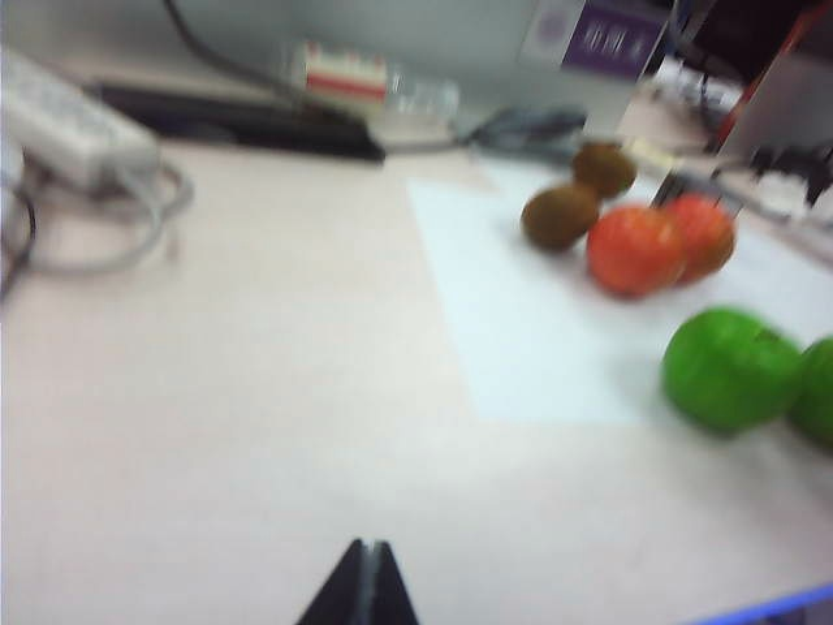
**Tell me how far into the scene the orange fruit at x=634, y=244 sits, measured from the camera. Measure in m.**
0.452

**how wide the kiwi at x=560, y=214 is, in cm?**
6.7

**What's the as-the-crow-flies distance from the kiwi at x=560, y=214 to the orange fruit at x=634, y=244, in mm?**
69

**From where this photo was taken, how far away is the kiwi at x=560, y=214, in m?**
0.492

